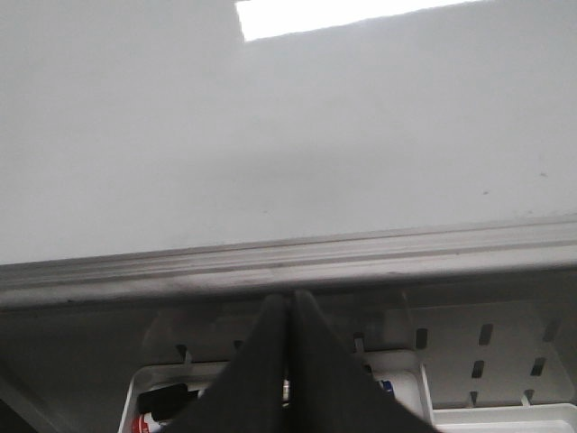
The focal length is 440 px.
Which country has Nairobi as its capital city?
Nairobi is the capital city of Kenya.
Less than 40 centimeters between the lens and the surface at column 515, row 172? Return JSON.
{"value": true}
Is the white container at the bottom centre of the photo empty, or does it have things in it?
It has things in it.
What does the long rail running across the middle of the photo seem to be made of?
It seems to be made of metal.
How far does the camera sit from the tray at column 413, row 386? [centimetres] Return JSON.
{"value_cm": 29.1}
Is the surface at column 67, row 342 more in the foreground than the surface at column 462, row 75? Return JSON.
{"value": false}
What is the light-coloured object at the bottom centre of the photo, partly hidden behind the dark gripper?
It is a white tray or bin with a few small items in it.
